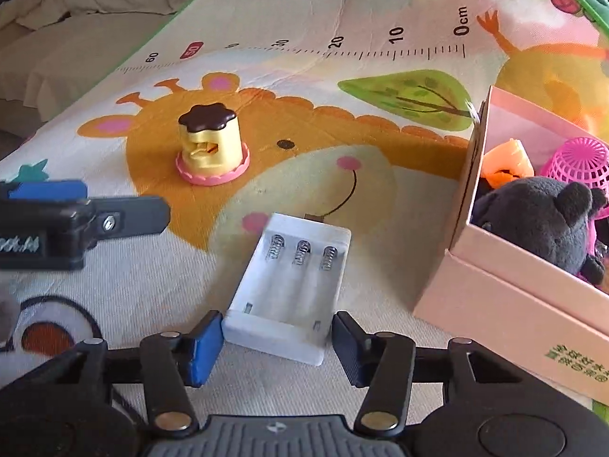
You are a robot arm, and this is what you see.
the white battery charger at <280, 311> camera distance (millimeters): 142
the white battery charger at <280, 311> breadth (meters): 0.041
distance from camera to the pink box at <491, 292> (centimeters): 13.1
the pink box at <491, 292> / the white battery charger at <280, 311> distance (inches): 3.7
